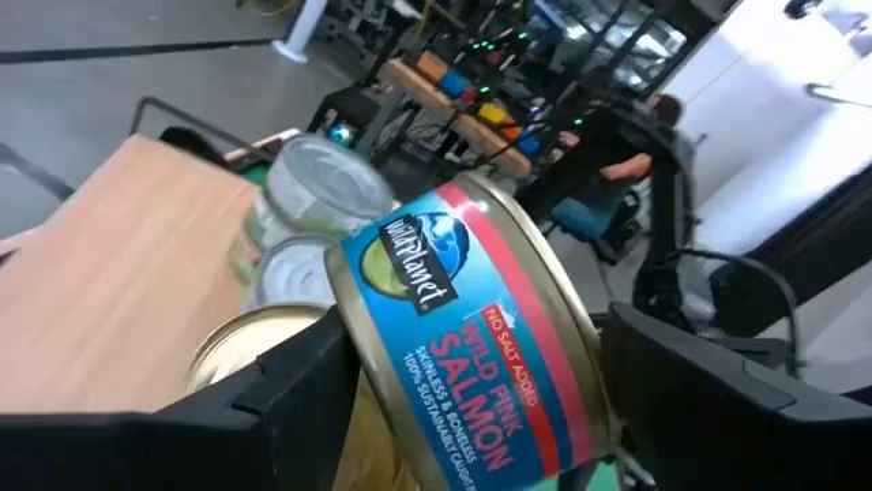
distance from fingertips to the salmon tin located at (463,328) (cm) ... 2
